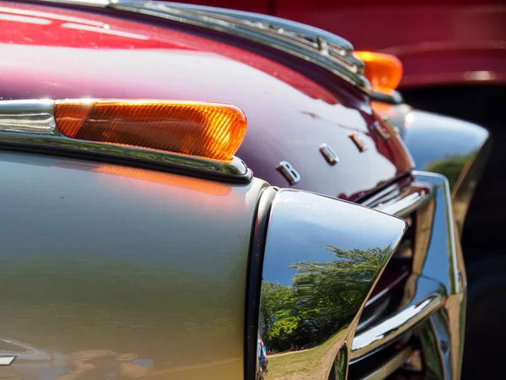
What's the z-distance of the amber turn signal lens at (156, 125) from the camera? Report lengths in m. 0.676 m
